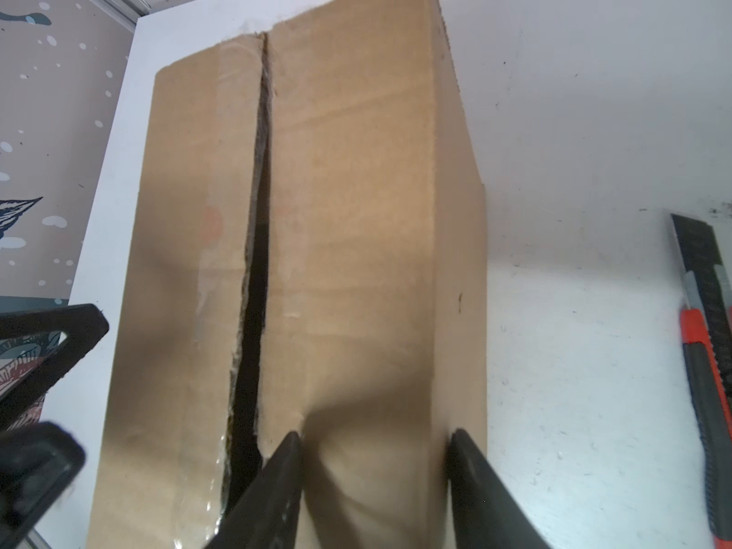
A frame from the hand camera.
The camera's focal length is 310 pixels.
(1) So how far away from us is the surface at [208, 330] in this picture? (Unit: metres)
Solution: Its depth is about 0.11 metres.
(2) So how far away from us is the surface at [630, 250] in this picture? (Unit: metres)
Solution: Its depth is about 0.19 metres.
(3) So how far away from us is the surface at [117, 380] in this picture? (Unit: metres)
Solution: Its depth is about 0.13 metres.
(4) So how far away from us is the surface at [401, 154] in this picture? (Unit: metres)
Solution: Its depth is about 0.08 metres.
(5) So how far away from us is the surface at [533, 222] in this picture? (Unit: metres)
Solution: Its depth is about 0.21 metres.
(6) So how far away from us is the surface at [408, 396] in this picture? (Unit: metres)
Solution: Its depth is about 0.07 metres.
